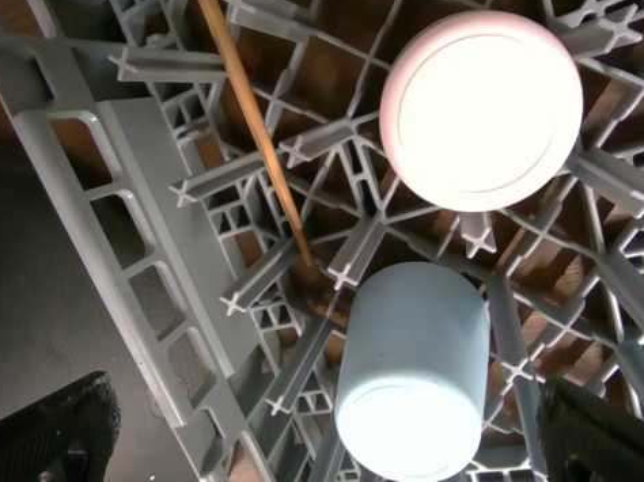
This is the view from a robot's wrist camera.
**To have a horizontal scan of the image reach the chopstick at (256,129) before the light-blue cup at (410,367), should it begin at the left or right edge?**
Left.

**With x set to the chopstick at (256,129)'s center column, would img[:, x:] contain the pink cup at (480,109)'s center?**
Yes.

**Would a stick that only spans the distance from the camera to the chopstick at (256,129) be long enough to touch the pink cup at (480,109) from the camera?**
Yes.

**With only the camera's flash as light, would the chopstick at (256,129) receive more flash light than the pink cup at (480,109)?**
No.

